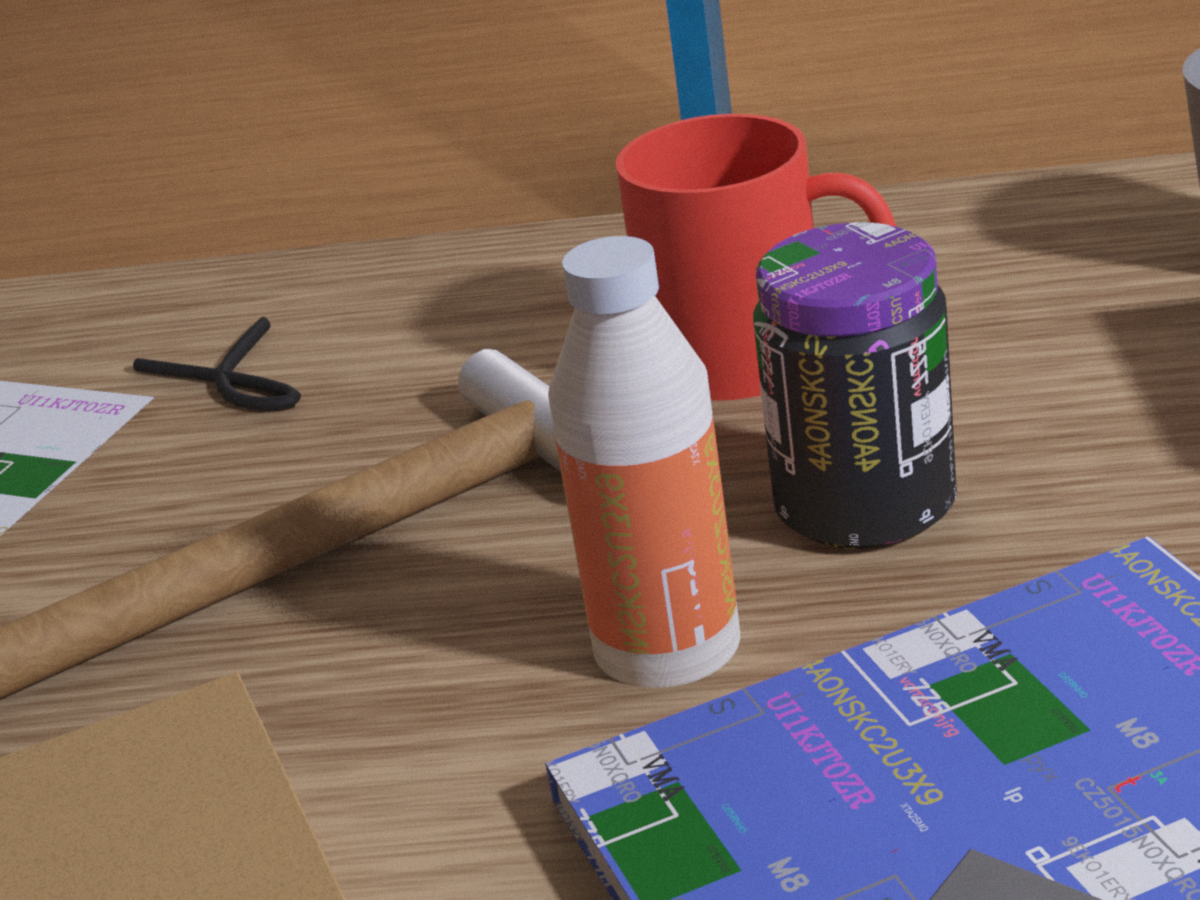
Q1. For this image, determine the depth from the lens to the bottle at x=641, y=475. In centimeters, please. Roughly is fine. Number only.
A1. 66

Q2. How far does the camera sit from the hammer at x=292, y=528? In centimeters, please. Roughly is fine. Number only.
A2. 79

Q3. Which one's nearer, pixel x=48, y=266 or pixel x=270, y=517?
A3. pixel x=270, y=517

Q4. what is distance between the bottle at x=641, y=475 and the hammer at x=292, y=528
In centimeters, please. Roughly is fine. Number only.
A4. 19

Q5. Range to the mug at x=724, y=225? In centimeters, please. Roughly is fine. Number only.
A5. 83

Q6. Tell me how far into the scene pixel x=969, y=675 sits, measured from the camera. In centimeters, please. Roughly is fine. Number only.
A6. 66

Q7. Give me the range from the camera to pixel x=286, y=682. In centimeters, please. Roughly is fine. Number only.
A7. 74

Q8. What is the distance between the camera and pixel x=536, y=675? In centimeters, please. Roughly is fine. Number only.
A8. 72

